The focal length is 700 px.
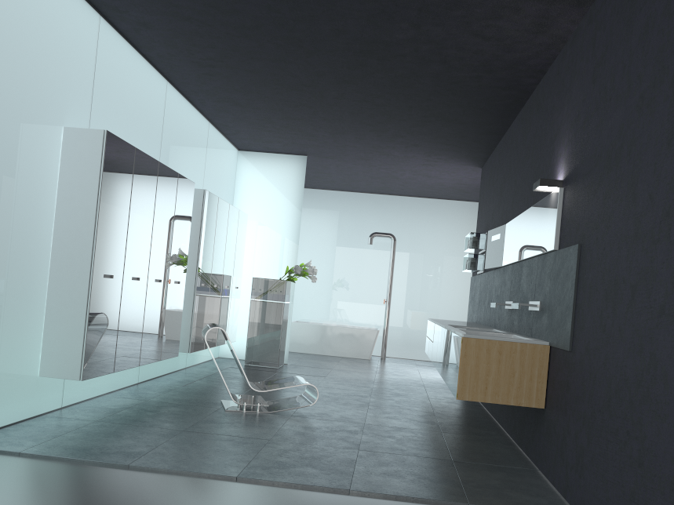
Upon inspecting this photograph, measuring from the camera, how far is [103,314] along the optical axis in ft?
20.9

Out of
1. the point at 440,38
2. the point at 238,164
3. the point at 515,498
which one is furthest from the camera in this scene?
the point at 238,164

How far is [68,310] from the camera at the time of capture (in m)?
6.10

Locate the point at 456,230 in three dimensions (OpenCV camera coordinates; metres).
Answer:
(2.76, -0.49, 16.13)

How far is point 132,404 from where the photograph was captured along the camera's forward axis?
710 centimetres

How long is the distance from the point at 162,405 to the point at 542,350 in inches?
152

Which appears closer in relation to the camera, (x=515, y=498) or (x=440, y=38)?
(x=515, y=498)

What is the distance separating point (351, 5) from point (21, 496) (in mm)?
4524

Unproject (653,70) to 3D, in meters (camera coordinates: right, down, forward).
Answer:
(1.80, -1.03, 4.00)

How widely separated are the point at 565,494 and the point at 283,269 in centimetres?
818

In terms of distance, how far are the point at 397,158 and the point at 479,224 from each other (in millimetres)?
1834

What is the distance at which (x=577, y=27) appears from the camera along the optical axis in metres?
6.04

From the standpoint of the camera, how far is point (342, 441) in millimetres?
6195

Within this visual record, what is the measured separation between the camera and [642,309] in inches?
148

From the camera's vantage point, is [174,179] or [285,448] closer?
[285,448]

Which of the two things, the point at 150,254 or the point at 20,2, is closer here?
the point at 20,2

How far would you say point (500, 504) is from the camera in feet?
15.2

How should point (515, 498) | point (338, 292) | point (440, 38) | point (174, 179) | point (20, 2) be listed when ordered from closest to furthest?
point (515, 498)
point (20, 2)
point (440, 38)
point (174, 179)
point (338, 292)

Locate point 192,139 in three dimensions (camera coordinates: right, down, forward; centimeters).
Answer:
(-205, -159, 998)

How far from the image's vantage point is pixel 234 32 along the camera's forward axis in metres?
6.94

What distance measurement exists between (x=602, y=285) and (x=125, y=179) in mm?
4410

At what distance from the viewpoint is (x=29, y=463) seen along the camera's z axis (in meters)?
4.67

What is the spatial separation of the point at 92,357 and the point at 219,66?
12.0ft
